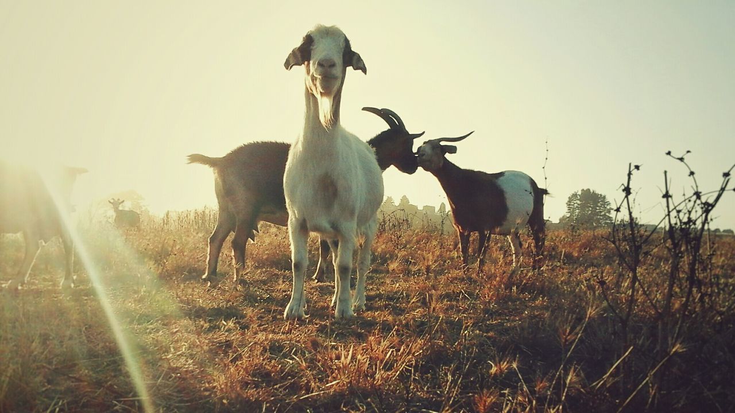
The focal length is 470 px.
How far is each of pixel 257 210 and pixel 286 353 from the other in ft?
11.8

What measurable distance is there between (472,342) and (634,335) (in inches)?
39.7

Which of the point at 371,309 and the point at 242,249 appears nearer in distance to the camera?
the point at 371,309

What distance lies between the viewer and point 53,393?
2.30 metres

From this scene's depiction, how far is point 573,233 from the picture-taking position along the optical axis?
32.8 ft

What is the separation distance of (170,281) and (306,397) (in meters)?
4.15

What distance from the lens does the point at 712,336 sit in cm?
237

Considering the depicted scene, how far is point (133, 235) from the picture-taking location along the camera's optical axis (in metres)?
8.95

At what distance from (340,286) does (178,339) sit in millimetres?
1502

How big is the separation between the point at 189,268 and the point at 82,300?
6.93 feet

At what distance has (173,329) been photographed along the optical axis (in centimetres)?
372

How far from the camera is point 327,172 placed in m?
4.21

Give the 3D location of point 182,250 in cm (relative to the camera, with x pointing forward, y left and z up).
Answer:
(730, 288, -68)

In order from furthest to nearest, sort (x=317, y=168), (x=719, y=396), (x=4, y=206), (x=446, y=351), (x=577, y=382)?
(x=4, y=206), (x=317, y=168), (x=446, y=351), (x=577, y=382), (x=719, y=396)

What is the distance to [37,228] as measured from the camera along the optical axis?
5520 mm

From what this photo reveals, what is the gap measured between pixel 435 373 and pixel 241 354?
4.19 feet

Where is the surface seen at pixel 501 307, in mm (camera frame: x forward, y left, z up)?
(4414, -1257, -949)

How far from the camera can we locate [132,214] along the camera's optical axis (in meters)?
14.0

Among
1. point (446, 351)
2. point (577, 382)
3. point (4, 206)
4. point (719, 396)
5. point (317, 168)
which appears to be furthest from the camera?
point (4, 206)

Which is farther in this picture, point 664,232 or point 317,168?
point 317,168

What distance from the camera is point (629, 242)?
9.57ft

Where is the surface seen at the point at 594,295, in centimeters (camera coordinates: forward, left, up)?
(356, -172, -67)

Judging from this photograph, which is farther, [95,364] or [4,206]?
[4,206]
